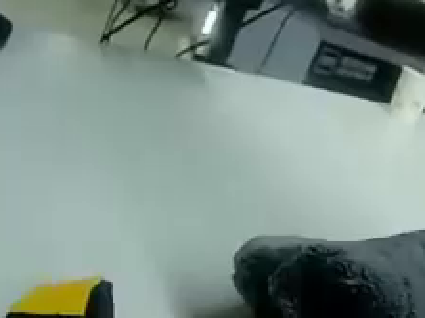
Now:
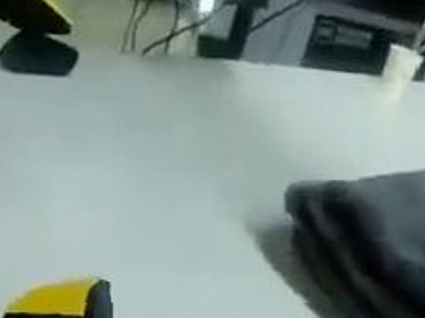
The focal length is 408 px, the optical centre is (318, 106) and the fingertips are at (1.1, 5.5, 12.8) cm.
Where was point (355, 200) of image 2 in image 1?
[359, 278]
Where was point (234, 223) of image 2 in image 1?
[155, 286]
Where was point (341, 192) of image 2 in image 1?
[333, 264]
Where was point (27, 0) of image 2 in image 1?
out of view
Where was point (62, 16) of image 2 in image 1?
out of view
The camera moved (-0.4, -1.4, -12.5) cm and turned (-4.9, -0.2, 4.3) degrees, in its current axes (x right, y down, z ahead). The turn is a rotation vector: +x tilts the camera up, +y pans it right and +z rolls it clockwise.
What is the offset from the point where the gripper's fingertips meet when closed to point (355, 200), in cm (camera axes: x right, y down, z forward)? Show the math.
Same point in image 1: (359, 278)
Lens distortion: too large to triangulate
Estimated depth ≈ 24.8 cm
Right of the camera ≈ 2.3 cm
Down from the camera ≈ 5.9 cm
Offset = (right, down, depth) - fingertips = (2.3, 5.9, 24.8) - (1.1, 5.5, 12.8) = (1.2, 0.4, 12.0) cm
Would closing now pinch that exact spot? no
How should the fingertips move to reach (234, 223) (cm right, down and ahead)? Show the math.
Same point in image 1: (155, 286)
Lens distortion: too large to triangulate
Estimated depth ≈ 29.5 cm
Right of the camera ≈ -6.4 cm
Down from the camera ≈ 8.9 cm
Offset = (right, down, depth) - fingertips = (-6.4, 8.9, 29.5) - (1.1, 5.5, 12.8) = (-7.5, 3.4, 16.7) cm
Would closing now pinch that exact spot? no
